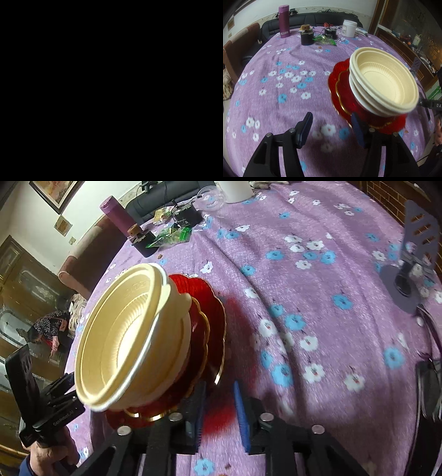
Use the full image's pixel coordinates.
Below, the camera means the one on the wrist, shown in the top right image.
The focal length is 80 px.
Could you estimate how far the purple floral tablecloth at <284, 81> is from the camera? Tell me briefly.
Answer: About 18.4 cm.
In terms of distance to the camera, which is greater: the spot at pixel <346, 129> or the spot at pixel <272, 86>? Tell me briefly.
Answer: The spot at pixel <272, 86>.
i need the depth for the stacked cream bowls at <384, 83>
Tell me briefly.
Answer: Around 15.5 cm.
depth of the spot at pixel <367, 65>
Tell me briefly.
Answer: It's roughly 16.2 cm from the lens.
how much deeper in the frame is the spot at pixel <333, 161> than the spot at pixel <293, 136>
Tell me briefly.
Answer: Approximately 3.7 cm.
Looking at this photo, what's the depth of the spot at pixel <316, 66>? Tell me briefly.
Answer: Depth: 22.9 cm.
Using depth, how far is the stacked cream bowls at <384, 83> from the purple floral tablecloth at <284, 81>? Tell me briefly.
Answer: Roughly 23.2 cm in a straight line.
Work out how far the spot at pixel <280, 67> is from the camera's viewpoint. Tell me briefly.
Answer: Looks like 20.9 cm.
